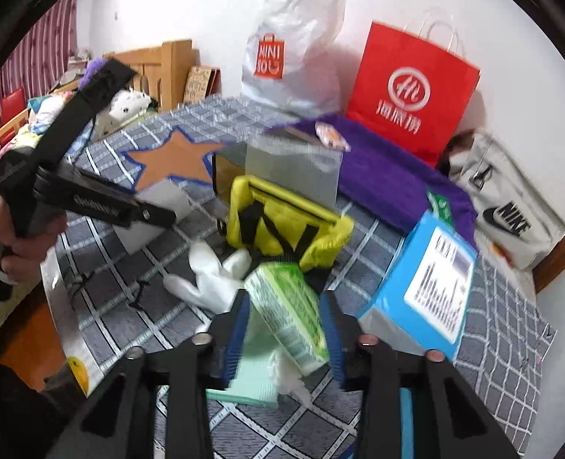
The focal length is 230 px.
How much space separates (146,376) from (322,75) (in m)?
0.507

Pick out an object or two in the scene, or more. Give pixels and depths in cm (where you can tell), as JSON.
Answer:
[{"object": "green tissue pack", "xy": [292, 312]}, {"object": "white glove", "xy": [214, 279], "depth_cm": 14.2}, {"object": "pale green cloth", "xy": [251, 379], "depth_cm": 13.6}, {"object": "blue box", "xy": [429, 282], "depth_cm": 15.9}, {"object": "yellow pouch", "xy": [281, 227], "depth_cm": 18.9}]

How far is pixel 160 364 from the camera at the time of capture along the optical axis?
5.9cm

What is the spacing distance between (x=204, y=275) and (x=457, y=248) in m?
0.243

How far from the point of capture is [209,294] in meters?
0.144

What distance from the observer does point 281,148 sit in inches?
6.64

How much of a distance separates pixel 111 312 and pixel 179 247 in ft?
0.306

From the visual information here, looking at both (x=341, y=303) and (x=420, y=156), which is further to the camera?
(x=420, y=156)

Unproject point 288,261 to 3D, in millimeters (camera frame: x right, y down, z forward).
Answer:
(5, 28, 199)

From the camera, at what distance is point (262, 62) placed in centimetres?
39.2

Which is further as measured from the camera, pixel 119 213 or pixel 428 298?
pixel 428 298

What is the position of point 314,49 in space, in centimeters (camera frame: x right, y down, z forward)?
(5.8, -34.3, 33.4)

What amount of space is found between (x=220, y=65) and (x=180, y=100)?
0.242m

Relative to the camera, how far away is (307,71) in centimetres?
36.9

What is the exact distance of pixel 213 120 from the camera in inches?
15.79

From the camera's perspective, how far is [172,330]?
0.512 ft

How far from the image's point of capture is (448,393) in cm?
4.2

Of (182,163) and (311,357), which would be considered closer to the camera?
(311,357)
